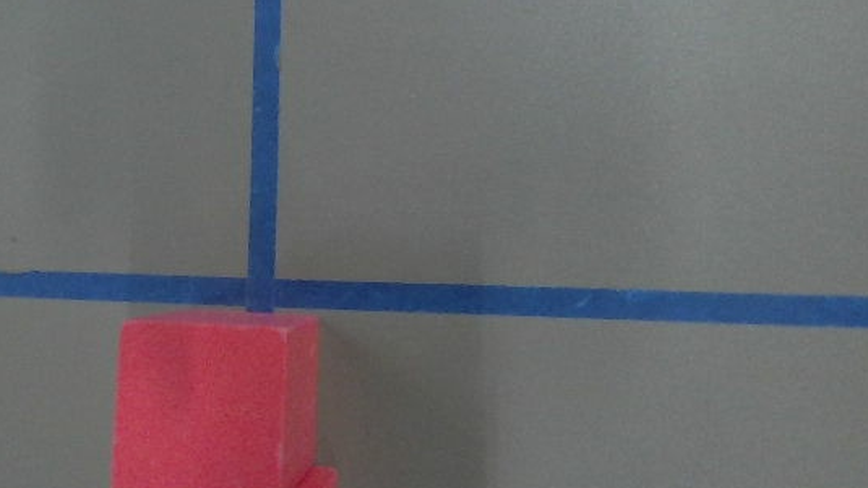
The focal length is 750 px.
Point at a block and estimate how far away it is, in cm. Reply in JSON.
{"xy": [218, 385], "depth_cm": 21.4}
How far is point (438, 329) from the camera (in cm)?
25.4
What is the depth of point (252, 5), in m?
0.276
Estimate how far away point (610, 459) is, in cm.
24.2
